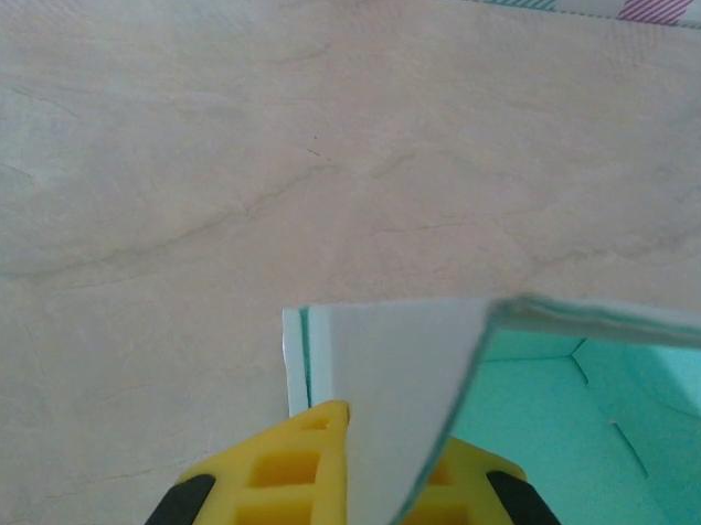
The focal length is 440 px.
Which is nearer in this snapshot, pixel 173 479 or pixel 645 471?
pixel 173 479

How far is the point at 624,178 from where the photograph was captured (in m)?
0.324

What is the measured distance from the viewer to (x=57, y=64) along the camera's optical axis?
294mm

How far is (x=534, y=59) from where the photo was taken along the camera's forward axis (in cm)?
41.1

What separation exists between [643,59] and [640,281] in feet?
1.039

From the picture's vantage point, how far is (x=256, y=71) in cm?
32.6

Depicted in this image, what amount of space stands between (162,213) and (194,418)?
0.377ft

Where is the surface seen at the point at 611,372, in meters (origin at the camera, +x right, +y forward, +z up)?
(0.126, 0.208, -0.053)

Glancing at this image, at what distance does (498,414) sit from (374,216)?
126 millimetres

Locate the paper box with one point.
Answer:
[395, 362]

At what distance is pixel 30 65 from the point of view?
288mm

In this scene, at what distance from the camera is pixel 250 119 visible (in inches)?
11.51

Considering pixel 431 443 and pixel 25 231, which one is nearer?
pixel 431 443

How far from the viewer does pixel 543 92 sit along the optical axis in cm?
37.8

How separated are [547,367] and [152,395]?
0.190 meters

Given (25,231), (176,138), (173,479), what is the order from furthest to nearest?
(176,138) > (25,231) > (173,479)

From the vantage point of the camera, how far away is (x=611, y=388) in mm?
209

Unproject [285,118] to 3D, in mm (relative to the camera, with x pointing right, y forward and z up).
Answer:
(-45, 300, 100)
